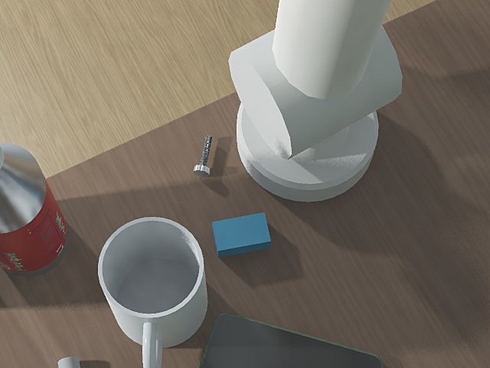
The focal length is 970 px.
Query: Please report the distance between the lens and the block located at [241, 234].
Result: 0.818 metres.
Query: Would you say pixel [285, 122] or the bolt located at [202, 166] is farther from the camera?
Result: The bolt located at [202, 166].
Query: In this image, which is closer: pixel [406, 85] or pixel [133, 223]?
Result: Pixel [133, 223].
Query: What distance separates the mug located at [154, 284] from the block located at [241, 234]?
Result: 0.085 metres.
